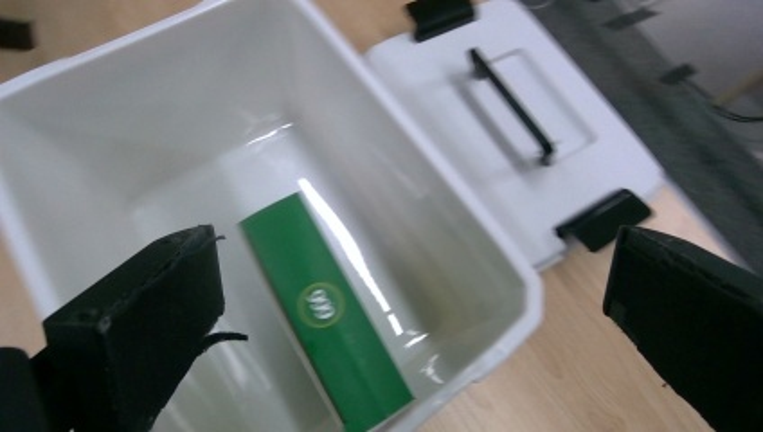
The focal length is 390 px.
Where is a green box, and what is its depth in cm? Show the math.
Pixel: (357, 371)
Opposite edges: (294, 331), (355, 297)
Size in the image = sqrt((355 - 294)^2 + (331 - 297)^2) = 70 px
Real size: about 2.6 cm
Distance from the camera = focal length * real size / size in the image = 390 * 2.6 / 70 = 14.5 cm
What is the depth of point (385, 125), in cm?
21.1
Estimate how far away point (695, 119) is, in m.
1.202
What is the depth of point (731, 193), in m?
1.118
